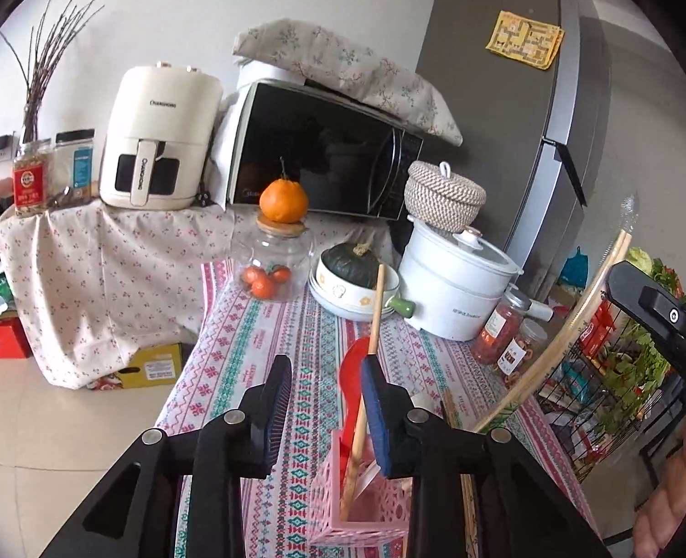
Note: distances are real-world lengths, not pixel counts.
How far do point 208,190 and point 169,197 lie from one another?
0.343 feet

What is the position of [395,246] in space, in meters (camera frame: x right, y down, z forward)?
(0.166, -0.102, 0.870)

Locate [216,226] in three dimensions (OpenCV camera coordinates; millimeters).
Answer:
(-266, -113, 544)

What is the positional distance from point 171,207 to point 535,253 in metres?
0.93

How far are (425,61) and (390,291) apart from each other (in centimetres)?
95.8

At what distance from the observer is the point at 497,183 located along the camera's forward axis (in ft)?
2.24

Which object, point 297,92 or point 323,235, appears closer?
point 297,92

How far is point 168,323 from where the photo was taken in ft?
1.83

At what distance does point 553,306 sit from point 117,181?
307.9 cm

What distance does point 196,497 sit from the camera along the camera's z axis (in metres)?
0.04

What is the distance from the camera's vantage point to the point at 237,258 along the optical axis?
455 millimetres

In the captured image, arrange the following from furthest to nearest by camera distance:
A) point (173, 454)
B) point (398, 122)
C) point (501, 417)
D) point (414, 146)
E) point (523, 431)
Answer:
point (414, 146) > point (398, 122) > point (523, 431) > point (501, 417) > point (173, 454)

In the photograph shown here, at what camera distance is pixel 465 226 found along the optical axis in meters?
0.52

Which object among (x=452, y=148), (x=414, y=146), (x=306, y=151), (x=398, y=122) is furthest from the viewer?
(x=452, y=148)

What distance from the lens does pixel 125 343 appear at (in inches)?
17.02

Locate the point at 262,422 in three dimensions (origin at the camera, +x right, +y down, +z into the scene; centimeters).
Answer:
(-2.4, 4.3, 7.3)

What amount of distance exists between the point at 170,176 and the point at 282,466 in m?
0.52

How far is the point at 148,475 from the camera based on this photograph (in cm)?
4.3

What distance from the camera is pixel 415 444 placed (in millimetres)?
67

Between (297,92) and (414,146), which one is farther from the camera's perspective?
(414,146)

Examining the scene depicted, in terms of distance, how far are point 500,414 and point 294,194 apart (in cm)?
41.2

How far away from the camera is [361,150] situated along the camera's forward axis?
0.60 m

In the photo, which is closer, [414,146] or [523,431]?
[523,431]
